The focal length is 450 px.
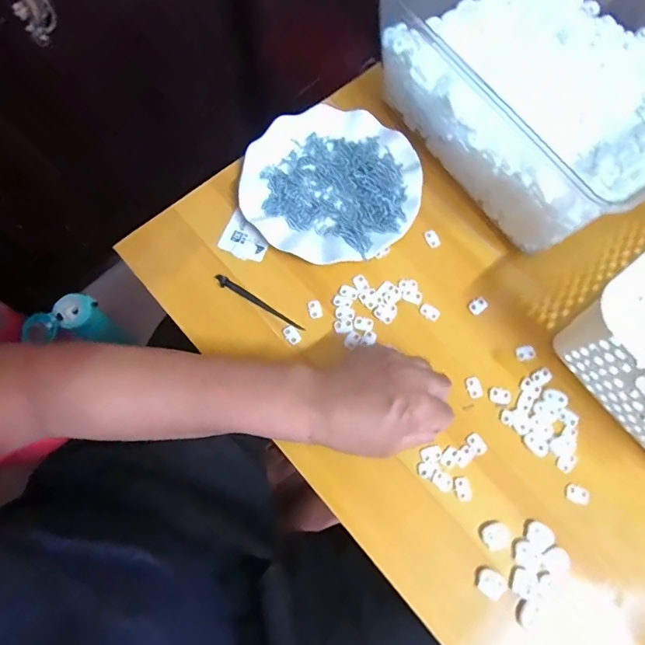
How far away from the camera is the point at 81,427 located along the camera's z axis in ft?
1.107

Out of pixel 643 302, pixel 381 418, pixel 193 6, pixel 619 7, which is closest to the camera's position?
pixel 381 418

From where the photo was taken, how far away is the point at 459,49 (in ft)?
1.557

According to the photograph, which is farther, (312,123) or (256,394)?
(312,123)

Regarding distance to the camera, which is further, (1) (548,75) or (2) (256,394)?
(1) (548,75)

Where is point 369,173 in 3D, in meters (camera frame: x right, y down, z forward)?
(0.050, -0.159, 0.476)

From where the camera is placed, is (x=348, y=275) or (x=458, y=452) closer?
(x=458, y=452)

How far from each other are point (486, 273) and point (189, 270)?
0.997ft

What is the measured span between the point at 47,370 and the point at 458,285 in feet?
1.212

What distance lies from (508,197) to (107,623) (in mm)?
458

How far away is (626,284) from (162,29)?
75.4 centimetres

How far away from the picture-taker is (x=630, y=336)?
0.436 m

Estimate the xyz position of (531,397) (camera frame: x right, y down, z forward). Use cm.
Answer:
(19.7, 7.1, 42.0)

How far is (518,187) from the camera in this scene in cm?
39.9

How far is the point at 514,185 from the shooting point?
402 millimetres

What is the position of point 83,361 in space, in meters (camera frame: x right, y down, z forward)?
(-0.174, 0.029, 0.325)

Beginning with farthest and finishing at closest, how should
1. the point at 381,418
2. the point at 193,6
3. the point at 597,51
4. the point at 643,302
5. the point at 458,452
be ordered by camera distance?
the point at 193,6
the point at 597,51
the point at 643,302
the point at 458,452
the point at 381,418

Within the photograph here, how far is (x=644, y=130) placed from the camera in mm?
454

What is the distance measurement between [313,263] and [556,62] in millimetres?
351

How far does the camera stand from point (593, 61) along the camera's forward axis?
49.2 centimetres

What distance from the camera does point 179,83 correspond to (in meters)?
0.786

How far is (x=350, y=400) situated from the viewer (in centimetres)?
33.8

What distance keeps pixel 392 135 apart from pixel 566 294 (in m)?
0.248
